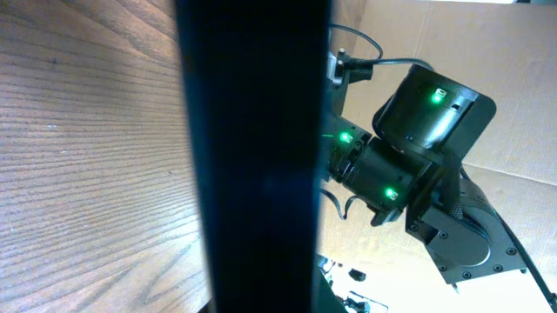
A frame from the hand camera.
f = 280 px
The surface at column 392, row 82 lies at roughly 82.8 centimetres from the camera.
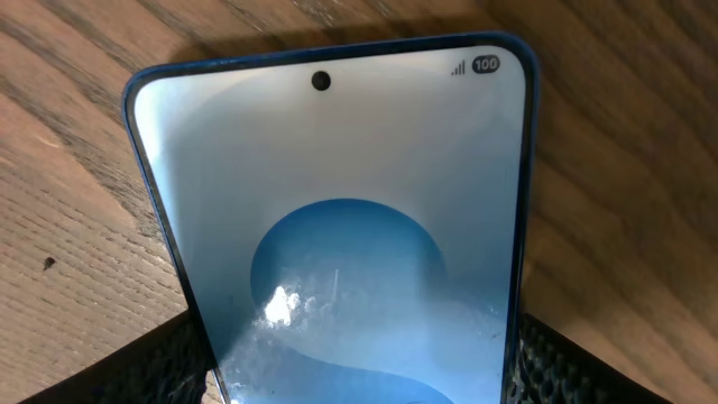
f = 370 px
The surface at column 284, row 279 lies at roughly 8.0 centimetres from the camera.
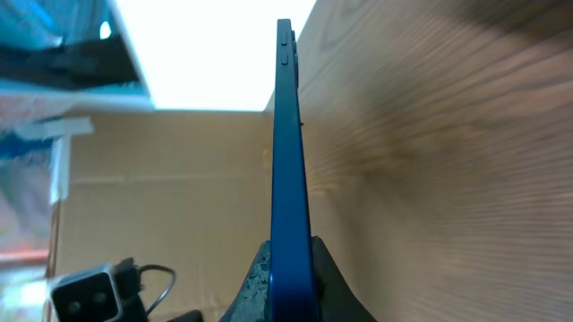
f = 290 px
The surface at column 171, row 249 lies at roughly 79.8 centimetres from the camera.
